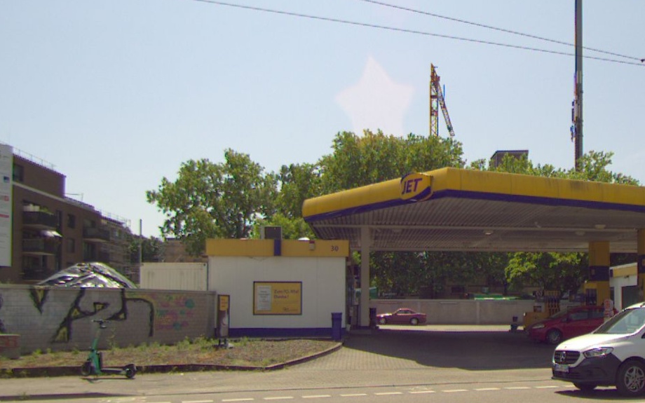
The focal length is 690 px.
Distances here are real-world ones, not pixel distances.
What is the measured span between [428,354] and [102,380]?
30.9 feet

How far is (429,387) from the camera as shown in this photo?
13247mm

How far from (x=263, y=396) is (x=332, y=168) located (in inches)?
2381

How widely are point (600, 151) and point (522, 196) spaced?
5125cm

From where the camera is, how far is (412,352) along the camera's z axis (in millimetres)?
20821

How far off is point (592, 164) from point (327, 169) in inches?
1047

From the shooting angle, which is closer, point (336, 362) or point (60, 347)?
point (336, 362)

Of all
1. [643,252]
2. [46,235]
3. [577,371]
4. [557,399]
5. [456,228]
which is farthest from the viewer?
[46,235]

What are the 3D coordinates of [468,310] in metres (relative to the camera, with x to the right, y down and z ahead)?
(12.21, 8.66, 56.28)

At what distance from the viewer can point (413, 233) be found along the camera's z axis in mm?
35488

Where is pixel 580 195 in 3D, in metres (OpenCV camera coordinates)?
(8.70, -0.27, 22.56)

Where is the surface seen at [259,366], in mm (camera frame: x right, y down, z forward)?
(-1518, 3888, 16946)

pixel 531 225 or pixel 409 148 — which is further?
pixel 409 148

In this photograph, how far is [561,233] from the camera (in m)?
34.0

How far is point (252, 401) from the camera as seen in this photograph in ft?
37.0

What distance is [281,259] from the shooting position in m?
26.5

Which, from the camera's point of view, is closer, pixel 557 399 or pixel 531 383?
pixel 557 399

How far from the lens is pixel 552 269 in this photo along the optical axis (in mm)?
64568

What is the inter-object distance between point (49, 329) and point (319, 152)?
186 ft

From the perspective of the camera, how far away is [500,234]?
3504 cm

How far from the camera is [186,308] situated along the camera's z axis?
24726 mm

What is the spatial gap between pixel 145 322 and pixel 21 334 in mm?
4074

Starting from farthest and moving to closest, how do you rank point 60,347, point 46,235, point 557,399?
point 46,235 → point 60,347 → point 557,399
